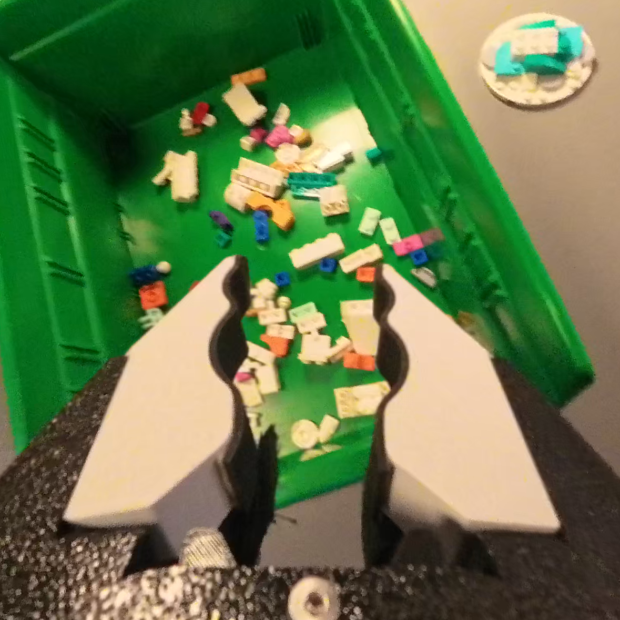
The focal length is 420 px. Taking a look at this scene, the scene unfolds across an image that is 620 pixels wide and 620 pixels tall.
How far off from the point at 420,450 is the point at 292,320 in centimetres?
18.8

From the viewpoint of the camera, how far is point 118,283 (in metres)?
0.268

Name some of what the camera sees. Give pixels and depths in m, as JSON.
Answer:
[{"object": "partial build", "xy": [537, 58], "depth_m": 0.252}]

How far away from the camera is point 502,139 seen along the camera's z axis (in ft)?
0.865

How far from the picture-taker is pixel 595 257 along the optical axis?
238mm

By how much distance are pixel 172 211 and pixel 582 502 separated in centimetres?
28.8

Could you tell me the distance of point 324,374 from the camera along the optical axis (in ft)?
0.828

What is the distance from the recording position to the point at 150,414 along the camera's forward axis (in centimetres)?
7.9

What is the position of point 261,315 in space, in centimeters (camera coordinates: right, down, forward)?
(-3.1, 0.3, 26.2)

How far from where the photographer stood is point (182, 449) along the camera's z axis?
0.236 ft

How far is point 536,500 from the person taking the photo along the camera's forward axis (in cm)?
6.5

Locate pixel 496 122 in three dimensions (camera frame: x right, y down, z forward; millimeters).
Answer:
(116, -118, 266)

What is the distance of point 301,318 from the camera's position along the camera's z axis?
0.843 ft
